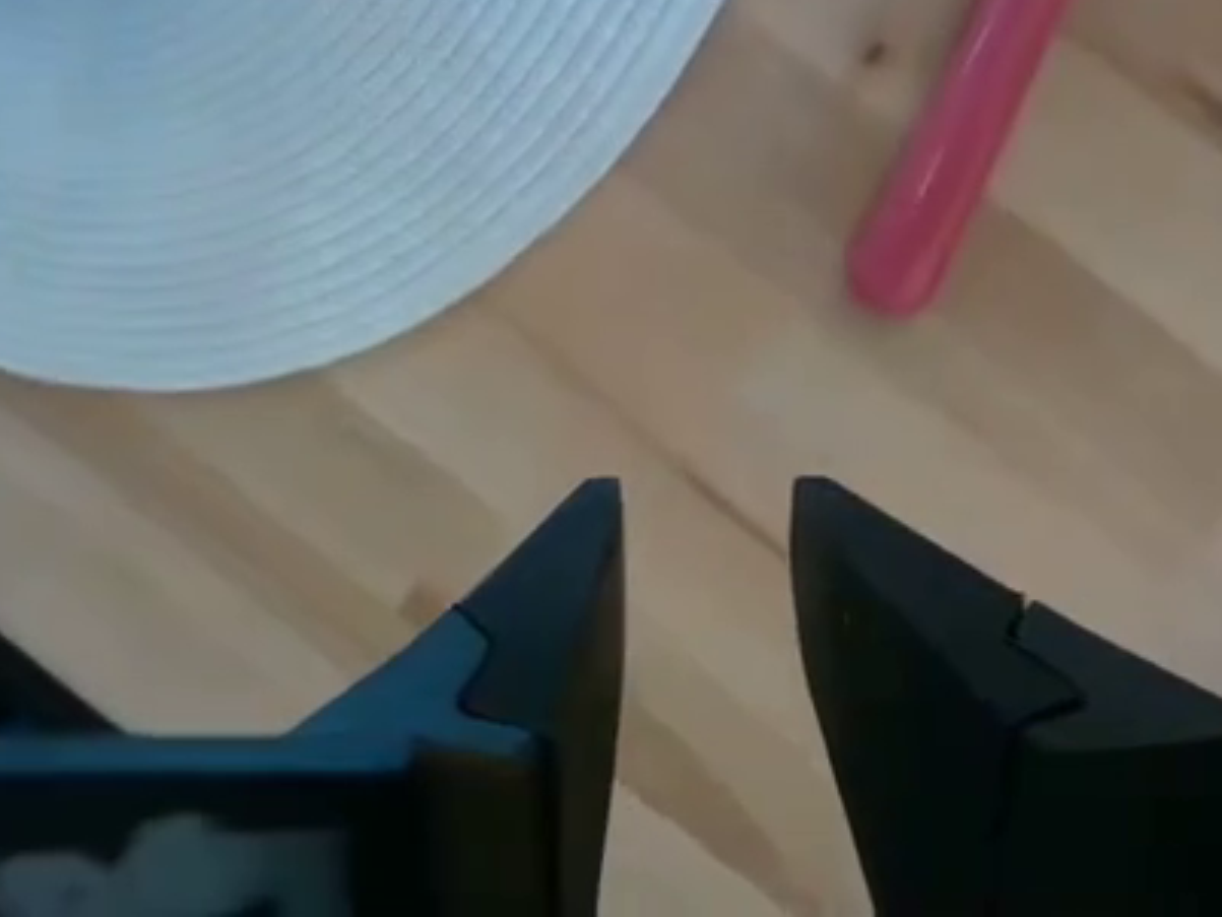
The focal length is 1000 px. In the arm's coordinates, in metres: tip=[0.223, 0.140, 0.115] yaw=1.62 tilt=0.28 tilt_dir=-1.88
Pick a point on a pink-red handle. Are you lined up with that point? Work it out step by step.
Pink-red handle: pixel (970, 95)
Where the gripper would land: (824, 306)
Error right in the picture ≈ 0.027 m
Error up in the picture ≈ 0.046 m
Picture right, in the arm's axes = (cos(yaw), sin(yaw)) = (cos(1.62), sin(1.62)) = (-0.049, 0.999)
Picture up, in the arm's axes = (-sin(yaw), cos(yaw)) = (-0.999, -0.049)
Move = error right × picture right + error up × picture up = 0.027 × (-0.049, 0.999) + 0.046 × (-0.999, -0.049) = (-0.047, 0.025) m
New position = tip + move = (0.223, 0.140) + (-0.047, 0.025) = (0.176, 0.165) m
Distance to move = √((-0.047)² + 0.025²) = 0.053 m
Lined up (within 0.02 m)? 0.053 ≥ 0.02, so no
